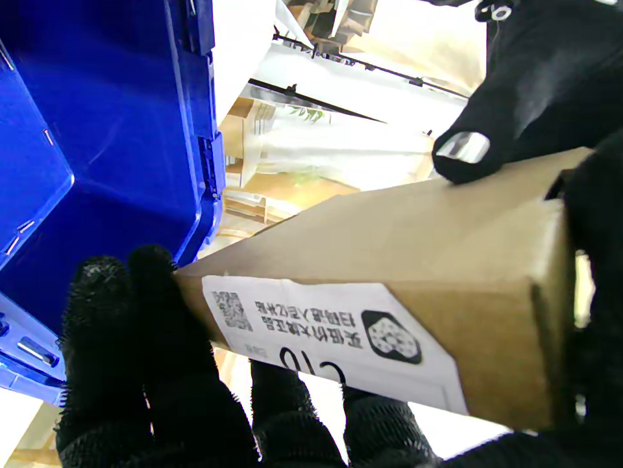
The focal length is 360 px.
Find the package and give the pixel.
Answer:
(413, 260)

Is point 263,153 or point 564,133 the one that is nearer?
point 564,133

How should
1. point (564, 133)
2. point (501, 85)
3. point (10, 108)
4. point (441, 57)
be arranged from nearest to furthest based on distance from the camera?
1. point (501, 85)
2. point (564, 133)
3. point (10, 108)
4. point (441, 57)

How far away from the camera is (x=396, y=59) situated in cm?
232.0

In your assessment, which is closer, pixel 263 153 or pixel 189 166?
pixel 189 166

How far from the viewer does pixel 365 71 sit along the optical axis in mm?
2285

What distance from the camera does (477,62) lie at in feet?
7.822

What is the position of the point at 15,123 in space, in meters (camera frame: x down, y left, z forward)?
(-0.085, 0.228, 0.265)

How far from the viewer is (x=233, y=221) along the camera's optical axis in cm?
90.9

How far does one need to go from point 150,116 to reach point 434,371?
0.267 metres

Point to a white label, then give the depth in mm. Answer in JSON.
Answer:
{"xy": [335, 338], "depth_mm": 77}

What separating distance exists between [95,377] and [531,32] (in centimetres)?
20.5

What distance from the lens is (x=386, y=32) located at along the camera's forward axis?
2.464 meters

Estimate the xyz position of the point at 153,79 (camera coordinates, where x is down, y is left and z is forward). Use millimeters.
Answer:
(-104, 107, 237)

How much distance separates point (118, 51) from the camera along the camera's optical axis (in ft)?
0.740

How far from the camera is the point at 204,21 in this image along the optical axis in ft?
0.686

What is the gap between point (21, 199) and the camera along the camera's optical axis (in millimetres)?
289

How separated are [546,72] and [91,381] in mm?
186

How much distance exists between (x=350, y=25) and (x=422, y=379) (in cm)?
309.7
